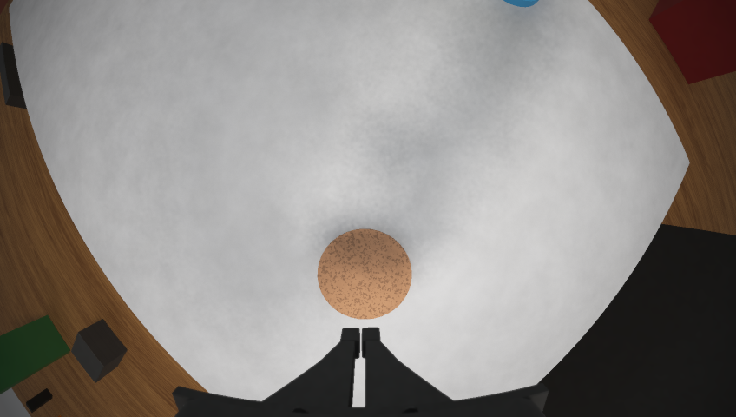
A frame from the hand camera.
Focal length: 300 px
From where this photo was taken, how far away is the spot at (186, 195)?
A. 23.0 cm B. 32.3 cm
B
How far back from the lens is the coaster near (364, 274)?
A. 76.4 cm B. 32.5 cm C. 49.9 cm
B
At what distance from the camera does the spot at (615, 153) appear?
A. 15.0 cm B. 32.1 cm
B
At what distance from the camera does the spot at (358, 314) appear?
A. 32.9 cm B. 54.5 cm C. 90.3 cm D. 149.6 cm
A
